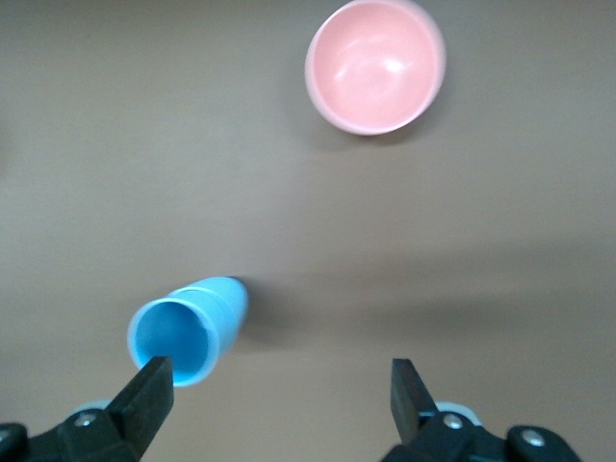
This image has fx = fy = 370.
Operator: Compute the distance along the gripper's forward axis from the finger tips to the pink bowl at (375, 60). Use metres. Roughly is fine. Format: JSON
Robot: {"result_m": 0.28}
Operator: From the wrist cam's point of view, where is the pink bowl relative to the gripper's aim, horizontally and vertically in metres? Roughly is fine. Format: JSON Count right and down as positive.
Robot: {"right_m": 0.09, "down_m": -0.22}
